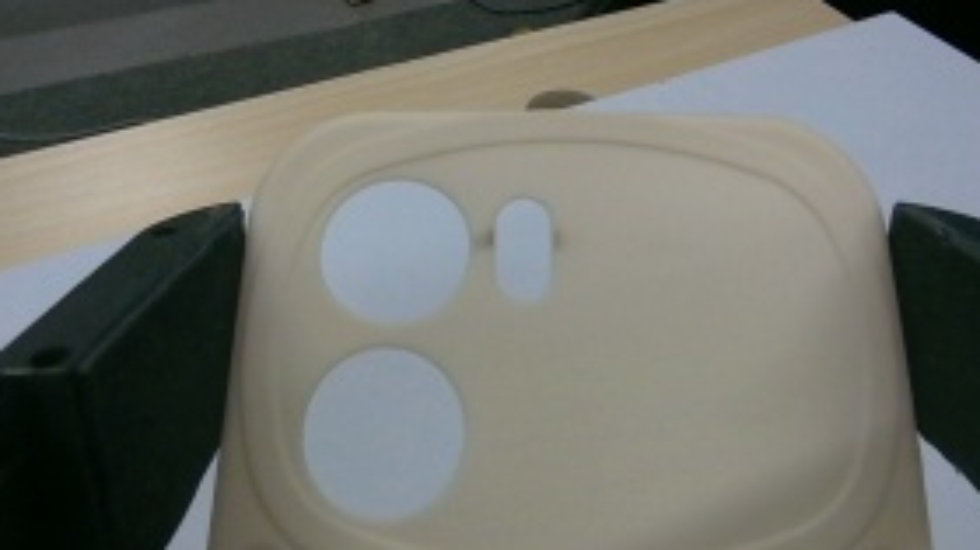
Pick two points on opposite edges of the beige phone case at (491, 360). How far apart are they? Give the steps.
Physical span ≈ 7.7 cm
Endpoints: (236, 360), (901, 360)
Span in pixels = 901 - 236 = 665 px
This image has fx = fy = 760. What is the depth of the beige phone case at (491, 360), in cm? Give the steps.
Depth = focal length · physical span / span in pixels = 760 · 7.7 / 665 = 8.8 cm
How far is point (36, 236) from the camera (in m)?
0.340
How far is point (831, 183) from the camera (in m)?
0.091
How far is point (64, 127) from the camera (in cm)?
136.0
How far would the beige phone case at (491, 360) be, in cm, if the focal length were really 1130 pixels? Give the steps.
Depth = focal length · physical span / span in pixels = 1130 · 7.7 / 665 = 13.1 cm
